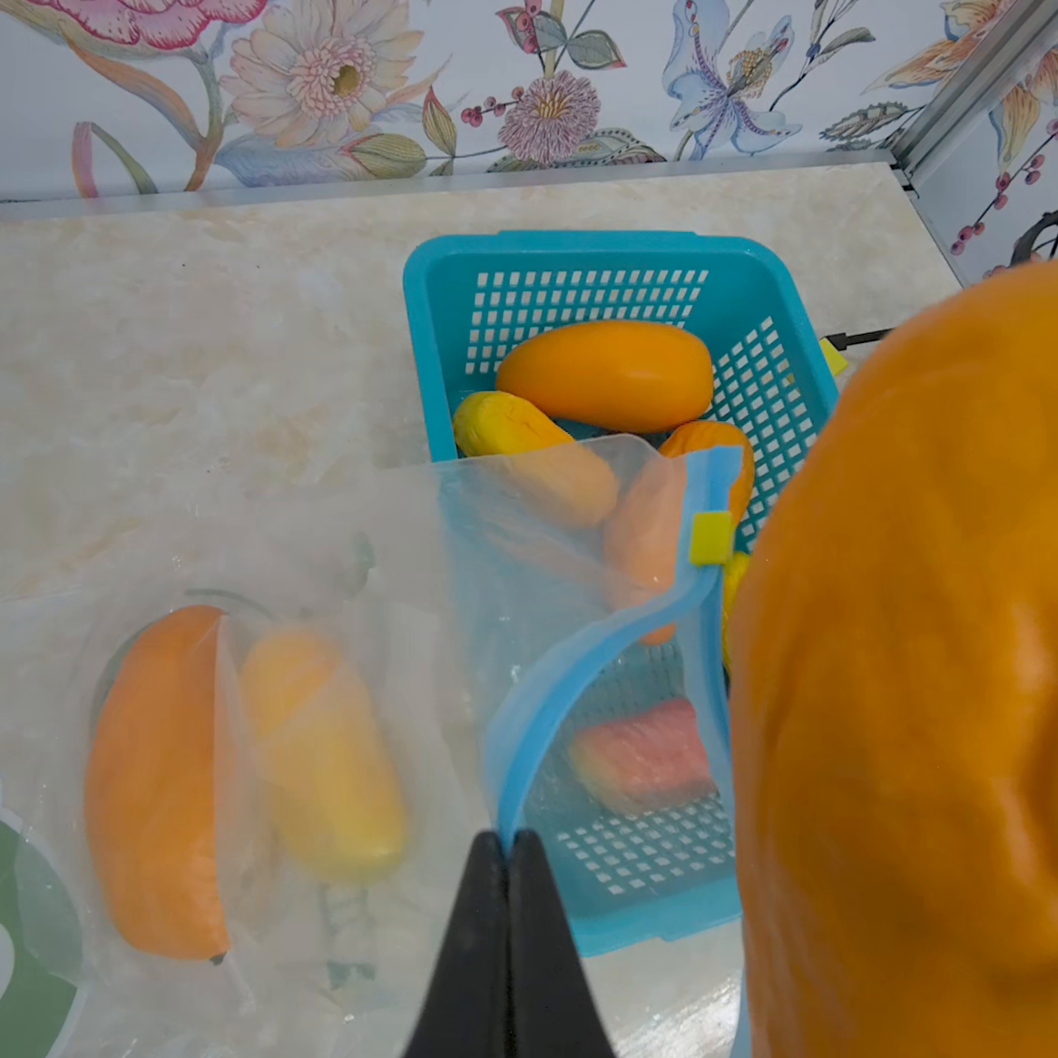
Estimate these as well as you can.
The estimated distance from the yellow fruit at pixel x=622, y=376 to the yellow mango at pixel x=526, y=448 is 8 centimetres.
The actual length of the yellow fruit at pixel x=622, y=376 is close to 14 centimetres.
